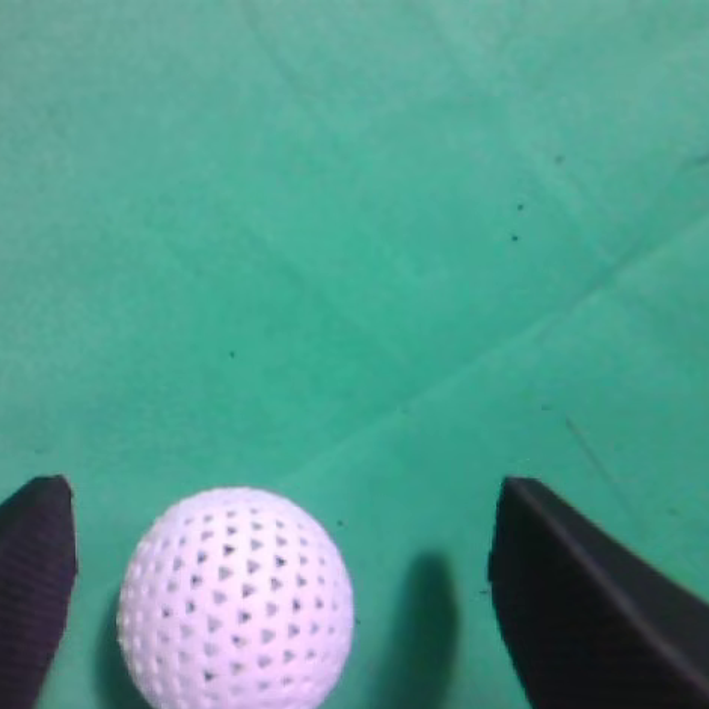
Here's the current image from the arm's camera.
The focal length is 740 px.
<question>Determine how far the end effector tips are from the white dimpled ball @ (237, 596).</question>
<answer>0.5 in</answer>
